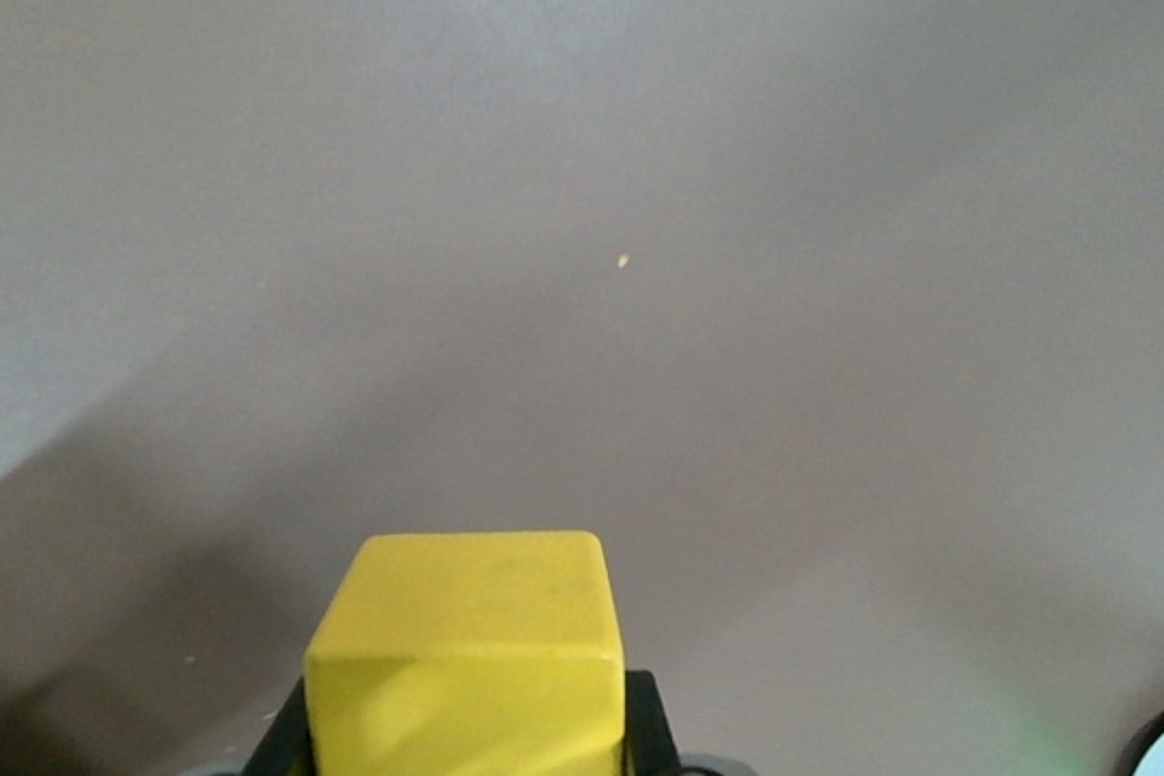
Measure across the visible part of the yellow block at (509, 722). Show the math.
True size ≈ 4.8 cm
Edges: (314, 727), (624, 720)
Size in pixels = √((624 - 314)² + (727 - 720)²) = 310 px
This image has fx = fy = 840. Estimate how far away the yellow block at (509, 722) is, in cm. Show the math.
Distance from the camera = focal length × true size / size in pixels = 840 × 4.8 / 310 = 13.0 cm
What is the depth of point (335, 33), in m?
0.365
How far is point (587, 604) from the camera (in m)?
0.139
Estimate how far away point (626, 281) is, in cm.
41.1
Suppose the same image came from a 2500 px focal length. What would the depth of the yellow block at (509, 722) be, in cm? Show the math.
Distance from the camera = focal length × true size / size in pixels = 2500 × 4.8 / 310 = 38.7 cm
